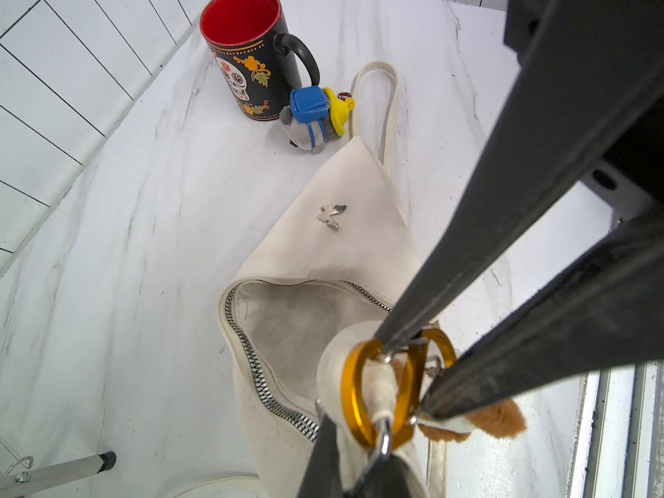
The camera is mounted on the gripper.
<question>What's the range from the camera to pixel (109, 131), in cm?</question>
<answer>About 45.9 cm.</answer>
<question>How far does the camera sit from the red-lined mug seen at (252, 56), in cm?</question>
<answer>35.3 cm or so.</answer>
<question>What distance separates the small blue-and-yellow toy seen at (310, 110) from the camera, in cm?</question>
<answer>Roughly 35.9 cm.</answer>
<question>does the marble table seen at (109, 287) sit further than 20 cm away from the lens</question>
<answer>Yes</answer>
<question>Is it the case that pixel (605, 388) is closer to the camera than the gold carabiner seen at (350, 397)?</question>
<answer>No</answer>
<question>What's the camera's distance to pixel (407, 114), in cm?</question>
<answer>Close to 41.4 cm.</answer>
